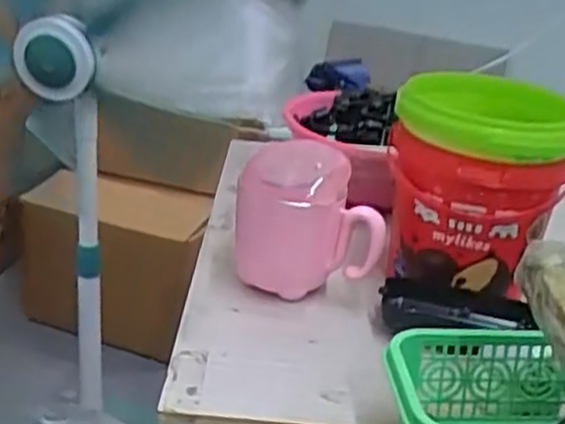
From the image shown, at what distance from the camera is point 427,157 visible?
53.6cm

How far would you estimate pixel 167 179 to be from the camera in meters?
1.688

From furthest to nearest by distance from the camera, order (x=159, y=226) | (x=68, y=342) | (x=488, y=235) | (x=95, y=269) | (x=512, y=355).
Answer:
(x=68, y=342)
(x=159, y=226)
(x=95, y=269)
(x=488, y=235)
(x=512, y=355)

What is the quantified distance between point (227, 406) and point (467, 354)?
5.61 inches

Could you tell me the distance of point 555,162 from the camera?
0.520 meters

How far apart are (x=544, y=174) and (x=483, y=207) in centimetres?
5.1

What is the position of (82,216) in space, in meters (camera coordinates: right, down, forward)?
(-0.321, 0.007, 1.244)

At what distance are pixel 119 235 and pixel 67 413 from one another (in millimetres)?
790

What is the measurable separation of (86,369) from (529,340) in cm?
102.9

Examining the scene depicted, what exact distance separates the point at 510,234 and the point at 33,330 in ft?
4.795

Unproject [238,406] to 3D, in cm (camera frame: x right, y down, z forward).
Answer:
(-2.6, 11.4, 45.2)

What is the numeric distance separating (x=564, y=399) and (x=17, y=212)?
4.987ft

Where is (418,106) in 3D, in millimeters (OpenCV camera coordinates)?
(96, -75, 546)

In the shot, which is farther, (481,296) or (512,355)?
(481,296)

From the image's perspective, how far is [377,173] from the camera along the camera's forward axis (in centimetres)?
66.2

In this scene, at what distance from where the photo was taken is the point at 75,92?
3.337 ft

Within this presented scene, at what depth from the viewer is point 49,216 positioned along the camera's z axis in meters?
1.688

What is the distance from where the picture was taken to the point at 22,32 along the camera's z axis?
1.018 metres

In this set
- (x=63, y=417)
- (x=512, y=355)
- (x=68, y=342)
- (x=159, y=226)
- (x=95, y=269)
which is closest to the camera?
(x=512, y=355)

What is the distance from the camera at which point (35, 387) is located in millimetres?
1680

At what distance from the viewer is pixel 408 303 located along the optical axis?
557 millimetres

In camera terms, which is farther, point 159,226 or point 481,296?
point 159,226

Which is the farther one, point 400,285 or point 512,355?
point 400,285
